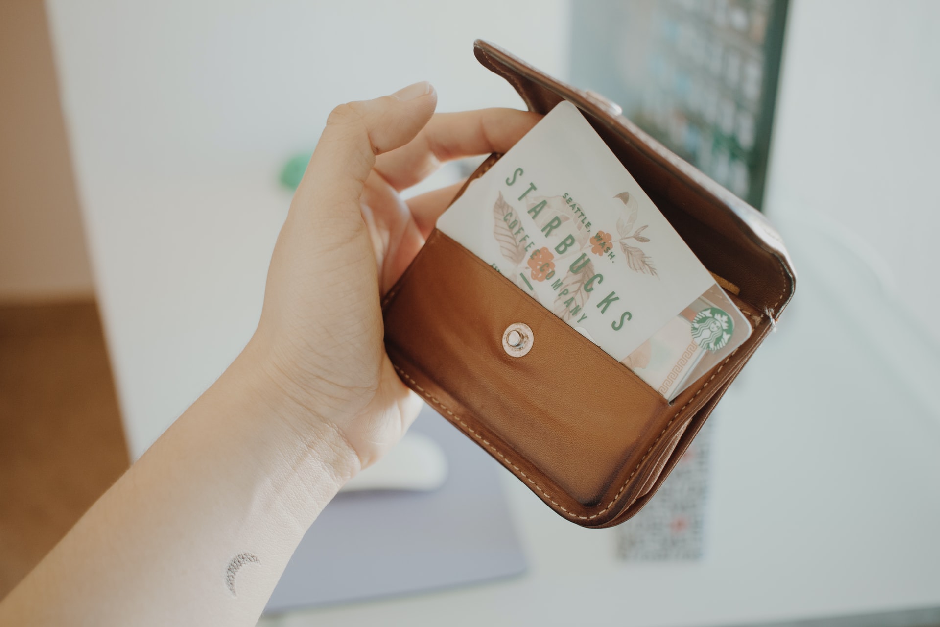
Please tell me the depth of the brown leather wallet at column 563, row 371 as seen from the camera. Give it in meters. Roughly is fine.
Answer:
0.27
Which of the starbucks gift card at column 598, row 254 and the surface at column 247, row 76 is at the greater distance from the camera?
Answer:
surface at column 247, row 76
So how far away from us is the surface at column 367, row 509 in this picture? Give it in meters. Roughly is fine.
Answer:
0.39
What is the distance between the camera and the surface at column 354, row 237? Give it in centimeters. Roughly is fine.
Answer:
29
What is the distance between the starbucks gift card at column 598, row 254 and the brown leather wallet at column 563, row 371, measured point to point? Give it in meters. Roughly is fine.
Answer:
0.04
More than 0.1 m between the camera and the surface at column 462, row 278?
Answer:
Yes
